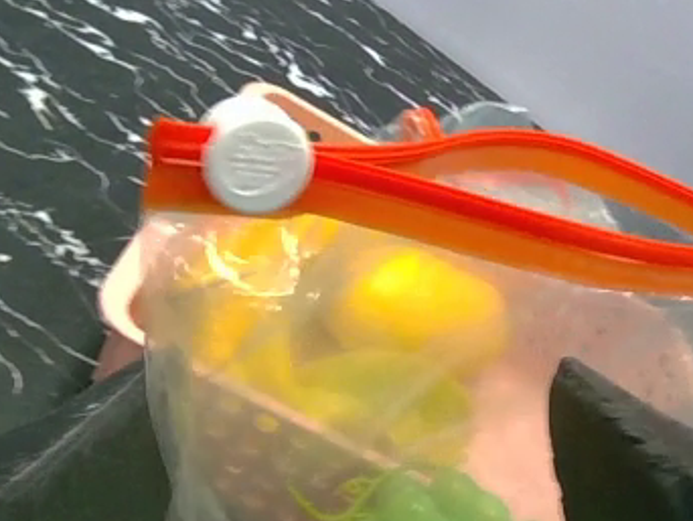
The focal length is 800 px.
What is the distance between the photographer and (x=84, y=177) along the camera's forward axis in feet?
1.424

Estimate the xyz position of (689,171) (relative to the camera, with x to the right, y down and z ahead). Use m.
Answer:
(0.362, -0.094, 0.825)

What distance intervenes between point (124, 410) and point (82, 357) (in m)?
0.249

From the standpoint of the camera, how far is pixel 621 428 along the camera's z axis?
0.107 m

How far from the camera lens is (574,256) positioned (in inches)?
5.70

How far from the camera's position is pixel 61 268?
383 mm

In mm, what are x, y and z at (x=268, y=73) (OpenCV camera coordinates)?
(-59, -142, 612)

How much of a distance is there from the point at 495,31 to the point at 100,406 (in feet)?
2.616

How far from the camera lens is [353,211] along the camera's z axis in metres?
0.131

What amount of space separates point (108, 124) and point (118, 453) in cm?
39.1

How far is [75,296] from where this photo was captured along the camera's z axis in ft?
1.231

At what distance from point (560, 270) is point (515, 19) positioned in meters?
0.744

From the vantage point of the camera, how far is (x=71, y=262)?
15.31 inches

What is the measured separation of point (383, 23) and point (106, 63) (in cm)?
35.6

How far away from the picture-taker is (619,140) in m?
0.839

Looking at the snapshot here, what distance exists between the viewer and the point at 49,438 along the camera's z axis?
0.337 feet

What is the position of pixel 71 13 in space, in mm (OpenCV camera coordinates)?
(-183, -165, 539)

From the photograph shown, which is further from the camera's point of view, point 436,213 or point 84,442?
point 436,213

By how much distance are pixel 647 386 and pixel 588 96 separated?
2.376 feet

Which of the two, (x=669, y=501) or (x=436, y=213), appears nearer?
(x=669, y=501)
